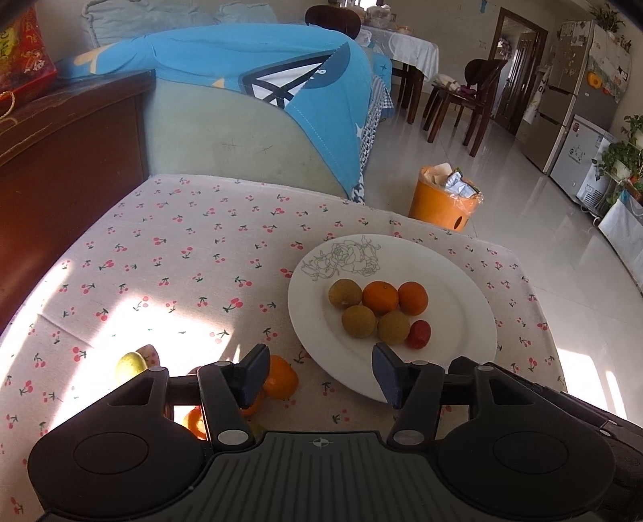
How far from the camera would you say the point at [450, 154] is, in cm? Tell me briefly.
About 181.9 cm from the camera.
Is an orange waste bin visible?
Yes.
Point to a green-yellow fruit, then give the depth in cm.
[131, 364], 17.7 cm
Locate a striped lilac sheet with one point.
I don't see a striped lilac sheet.
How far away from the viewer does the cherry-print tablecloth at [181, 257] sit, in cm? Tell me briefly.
Around 29.2 cm.
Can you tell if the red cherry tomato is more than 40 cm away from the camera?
No.
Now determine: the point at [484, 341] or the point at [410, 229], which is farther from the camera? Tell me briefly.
The point at [410, 229] lies farther out.
